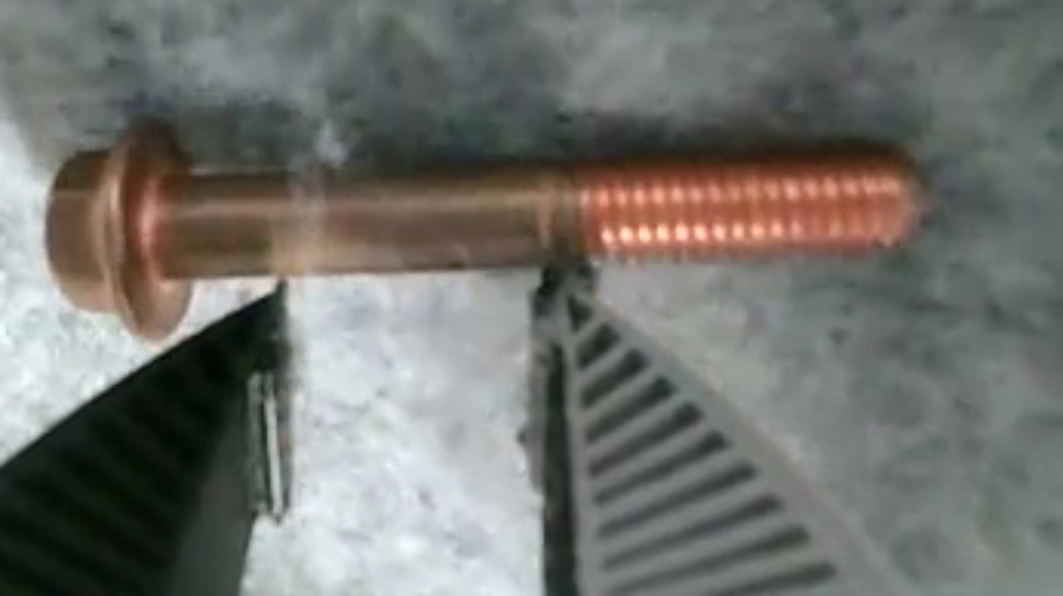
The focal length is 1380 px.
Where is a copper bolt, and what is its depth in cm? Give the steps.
Position in the image: (480, 213)
Edge pixels: (47, 231), (907, 231)
Span in pixels = 907 - 47 = 860 px
Actual span: about 7.4 cm
Distance = focal length * actual span / span in pixels = 1380 * 7.4 / 860 = 11.9 cm
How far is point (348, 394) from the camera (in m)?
0.15
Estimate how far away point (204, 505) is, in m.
0.11
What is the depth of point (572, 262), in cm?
12.3
